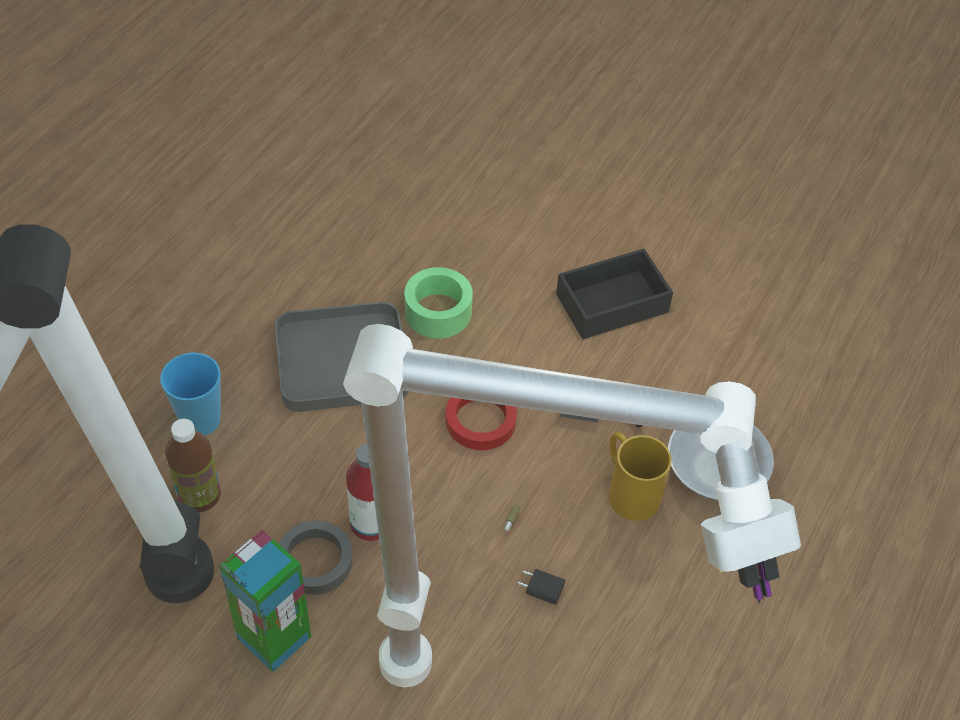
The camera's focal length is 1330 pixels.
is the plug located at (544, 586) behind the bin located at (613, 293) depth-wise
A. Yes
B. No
B. No
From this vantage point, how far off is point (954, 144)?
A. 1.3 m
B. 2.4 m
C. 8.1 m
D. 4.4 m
B. 2.4 m
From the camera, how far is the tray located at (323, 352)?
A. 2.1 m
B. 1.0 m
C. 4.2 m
A. 2.1 m
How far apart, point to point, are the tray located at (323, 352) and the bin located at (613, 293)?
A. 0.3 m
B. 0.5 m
B. 0.5 m
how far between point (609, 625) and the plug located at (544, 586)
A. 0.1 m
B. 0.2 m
A. 0.1 m
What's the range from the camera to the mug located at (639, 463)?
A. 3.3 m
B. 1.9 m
B. 1.9 m
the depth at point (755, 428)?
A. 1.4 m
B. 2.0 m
B. 2.0 m
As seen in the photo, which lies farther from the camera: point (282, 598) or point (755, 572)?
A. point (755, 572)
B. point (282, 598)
B. point (282, 598)
